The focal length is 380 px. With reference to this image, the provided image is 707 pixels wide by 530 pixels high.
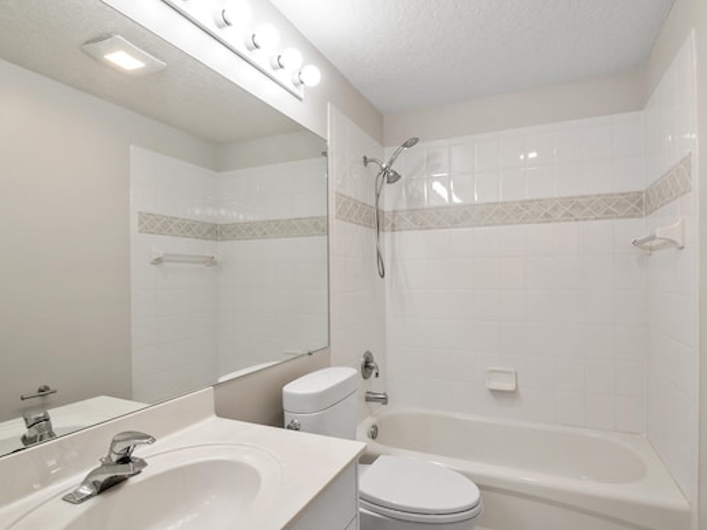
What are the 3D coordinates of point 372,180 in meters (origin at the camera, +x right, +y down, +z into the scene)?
(0.12, -0.53, 2.41)

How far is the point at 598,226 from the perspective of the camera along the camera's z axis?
2.07 m

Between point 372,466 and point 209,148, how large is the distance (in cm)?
141

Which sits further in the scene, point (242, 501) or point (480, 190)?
point (480, 190)

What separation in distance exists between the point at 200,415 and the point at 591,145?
7.55 ft

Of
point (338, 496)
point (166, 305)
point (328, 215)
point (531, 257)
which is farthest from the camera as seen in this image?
point (531, 257)

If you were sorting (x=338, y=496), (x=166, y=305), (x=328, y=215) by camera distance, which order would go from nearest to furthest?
1. (x=338, y=496)
2. (x=166, y=305)
3. (x=328, y=215)

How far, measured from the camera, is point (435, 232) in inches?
95.1

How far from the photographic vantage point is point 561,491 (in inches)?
61.2

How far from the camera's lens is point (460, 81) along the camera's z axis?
2.13 metres

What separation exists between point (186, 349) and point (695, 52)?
2.01 metres

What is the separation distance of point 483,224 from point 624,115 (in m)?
0.90

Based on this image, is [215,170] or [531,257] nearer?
[215,170]

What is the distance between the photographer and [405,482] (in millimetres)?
1465

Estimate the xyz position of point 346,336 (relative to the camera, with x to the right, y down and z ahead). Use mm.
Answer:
(-36, 386, 2007)

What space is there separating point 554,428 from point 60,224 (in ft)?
7.88

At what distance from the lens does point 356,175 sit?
85.4 inches

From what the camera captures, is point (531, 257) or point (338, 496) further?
point (531, 257)

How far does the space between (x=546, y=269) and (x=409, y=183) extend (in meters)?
0.98

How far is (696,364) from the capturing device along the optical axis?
1.34m

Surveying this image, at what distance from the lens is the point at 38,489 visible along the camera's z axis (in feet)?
2.48

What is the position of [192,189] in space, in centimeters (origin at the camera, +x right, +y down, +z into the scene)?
(-52, -24, 123)

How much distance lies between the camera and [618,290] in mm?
2021
